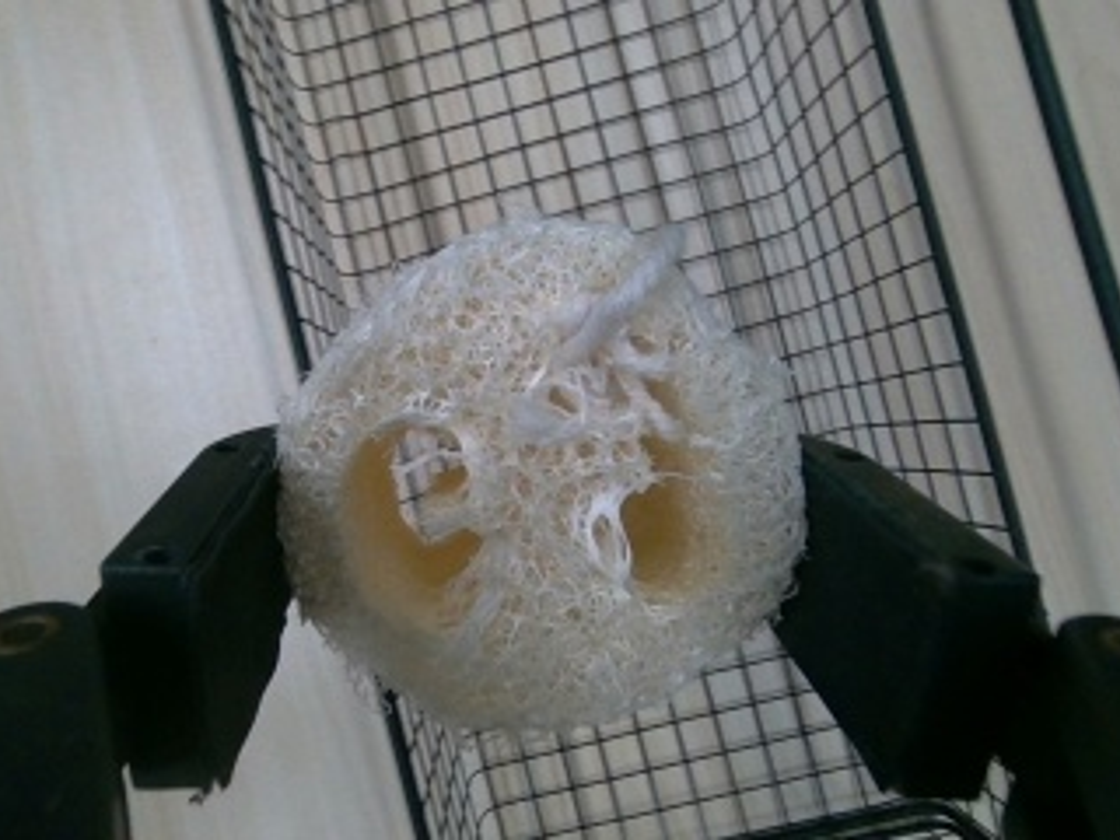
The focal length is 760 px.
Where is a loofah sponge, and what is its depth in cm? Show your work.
Position in the image: (540, 463)
Edge pixels: (333, 641), (728, 334)
Span in the image = sqrt((728 - 333)**2 + (641 - 334)**2) = 500 px
Physical span ~ 5.6 cm
Depth = focal length * physical span / span in the image = 760 * 5.6 / 500 = 8.5 cm
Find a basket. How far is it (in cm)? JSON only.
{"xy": [694, 113], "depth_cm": 24.9}
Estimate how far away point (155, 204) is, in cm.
26.4
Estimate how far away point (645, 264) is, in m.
0.081
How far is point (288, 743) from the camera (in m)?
0.259
